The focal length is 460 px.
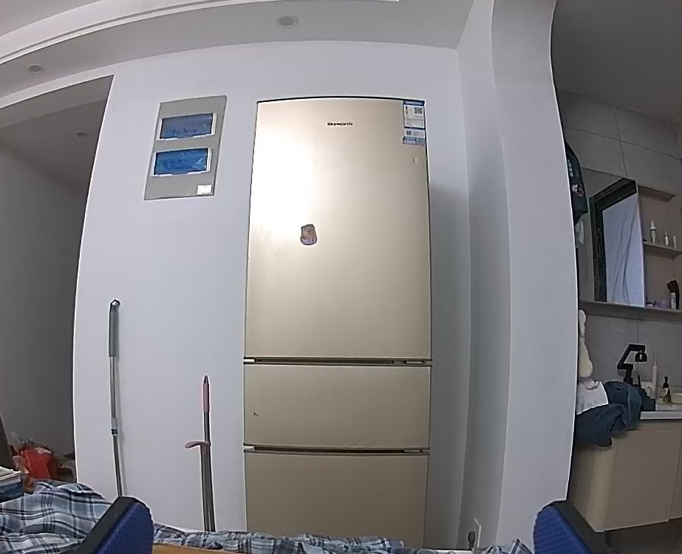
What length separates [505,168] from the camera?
55.43 inches

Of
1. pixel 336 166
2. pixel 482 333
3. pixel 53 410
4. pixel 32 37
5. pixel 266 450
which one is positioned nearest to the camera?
pixel 266 450

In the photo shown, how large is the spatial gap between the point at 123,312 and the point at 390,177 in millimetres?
1237

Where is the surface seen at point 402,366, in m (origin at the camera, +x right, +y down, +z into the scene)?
(0.169, 0.242, 1.224)

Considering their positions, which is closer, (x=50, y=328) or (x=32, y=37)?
(x=32, y=37)

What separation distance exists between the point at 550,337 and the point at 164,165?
170.0cm

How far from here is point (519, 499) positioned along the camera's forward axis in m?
1.22

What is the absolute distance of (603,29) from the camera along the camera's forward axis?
1.46 metres

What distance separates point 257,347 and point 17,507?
2.800 feet

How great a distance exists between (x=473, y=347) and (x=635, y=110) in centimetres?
161.7

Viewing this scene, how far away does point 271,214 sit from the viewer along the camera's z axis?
1310 millimetres

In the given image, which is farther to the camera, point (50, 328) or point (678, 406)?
point (50, 328)

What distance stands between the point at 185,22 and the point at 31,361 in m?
2.61

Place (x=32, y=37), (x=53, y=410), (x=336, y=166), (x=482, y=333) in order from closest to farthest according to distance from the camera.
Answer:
(x=336, y=166) → (x=482, y=333) → (x=32, y=37) → (x=53, y=410)

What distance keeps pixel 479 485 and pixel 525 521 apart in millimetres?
266

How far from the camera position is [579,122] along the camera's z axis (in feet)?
6.28

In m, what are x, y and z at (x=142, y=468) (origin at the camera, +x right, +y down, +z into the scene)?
(-0.849, 0.774, 1.657)

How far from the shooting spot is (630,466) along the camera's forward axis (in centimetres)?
118.7

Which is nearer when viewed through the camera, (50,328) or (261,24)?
(261,24)

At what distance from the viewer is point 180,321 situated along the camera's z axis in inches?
69.60

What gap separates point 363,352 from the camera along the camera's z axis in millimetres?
1231

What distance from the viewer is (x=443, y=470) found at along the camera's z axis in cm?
166.6

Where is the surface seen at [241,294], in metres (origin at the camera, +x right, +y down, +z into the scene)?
(-0.395, 0.063, 1.780)
